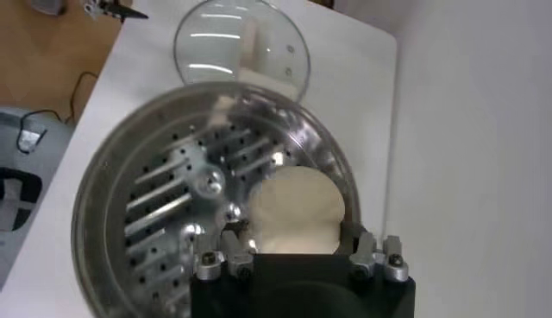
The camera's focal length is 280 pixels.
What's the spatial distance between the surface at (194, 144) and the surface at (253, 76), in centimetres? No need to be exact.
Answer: Roughly 25 cm.
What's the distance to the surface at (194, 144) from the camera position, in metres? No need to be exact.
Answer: Roughly 0.38 m.
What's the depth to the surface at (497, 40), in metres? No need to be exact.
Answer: Roughly 0.44 m.
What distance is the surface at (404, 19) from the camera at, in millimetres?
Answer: Roughly 750 mm.
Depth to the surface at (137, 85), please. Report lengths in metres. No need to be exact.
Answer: Roughly 0.53 m.
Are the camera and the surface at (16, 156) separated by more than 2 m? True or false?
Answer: False.
